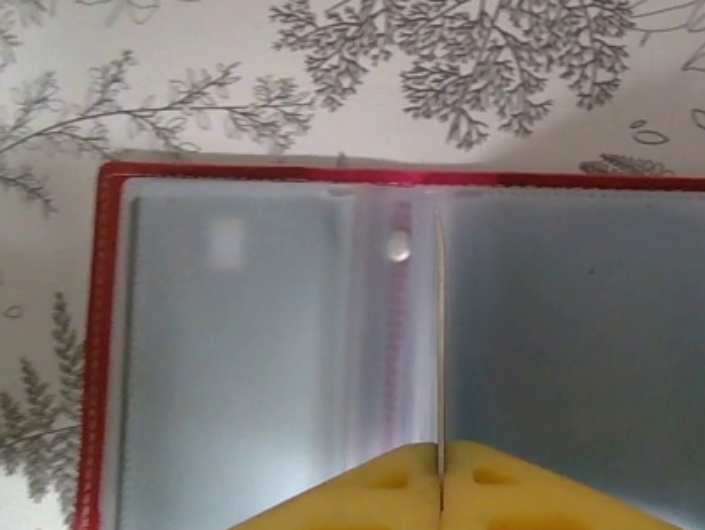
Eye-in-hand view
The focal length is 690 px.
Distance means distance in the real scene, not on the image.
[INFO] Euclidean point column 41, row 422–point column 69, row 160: 69 mm
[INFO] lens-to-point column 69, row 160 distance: 187 mm
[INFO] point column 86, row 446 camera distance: 185 mm
